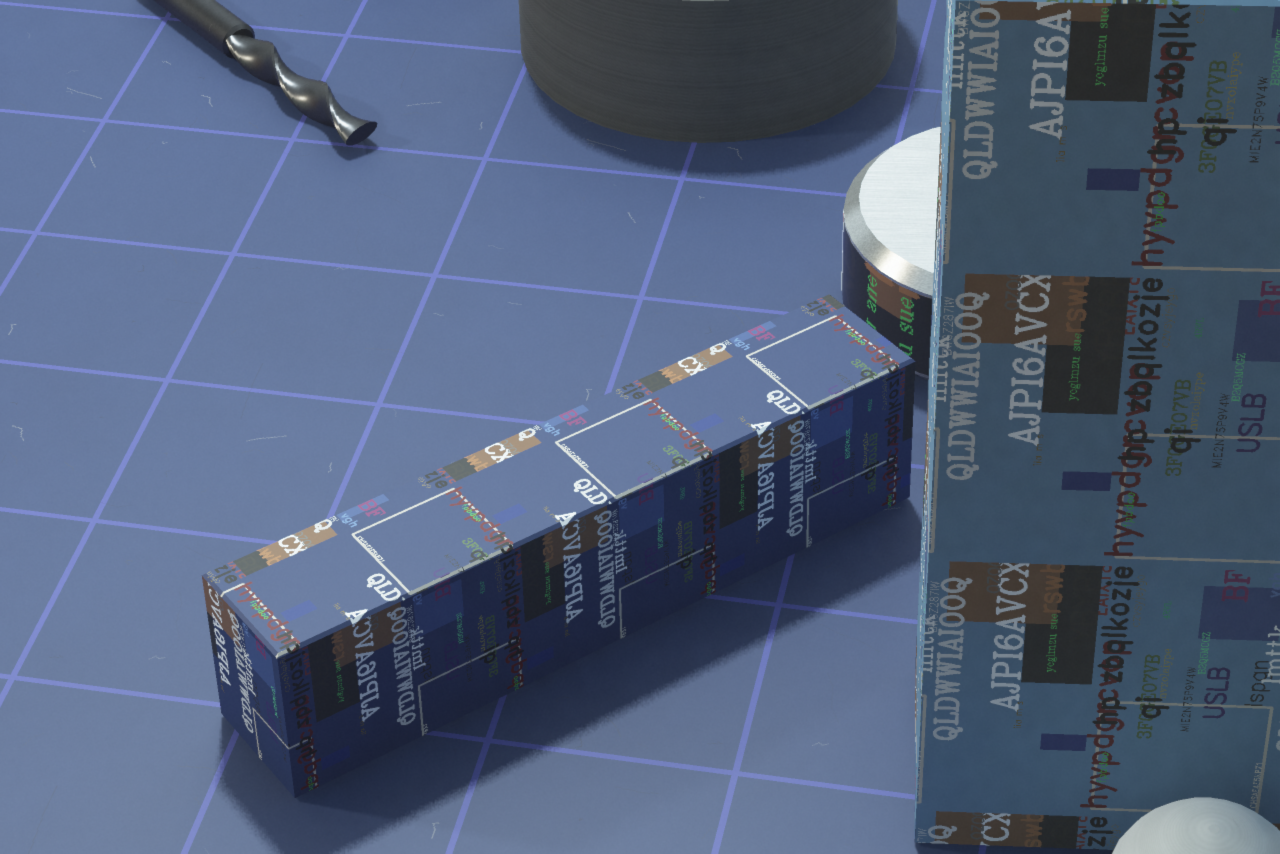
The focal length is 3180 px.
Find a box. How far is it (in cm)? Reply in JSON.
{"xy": [557, 541], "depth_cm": 73.0}
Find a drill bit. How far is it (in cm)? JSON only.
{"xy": [267, 65], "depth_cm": 95.1}
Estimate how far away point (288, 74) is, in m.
0.944
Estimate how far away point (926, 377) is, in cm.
83.3
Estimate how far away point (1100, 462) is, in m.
0.636
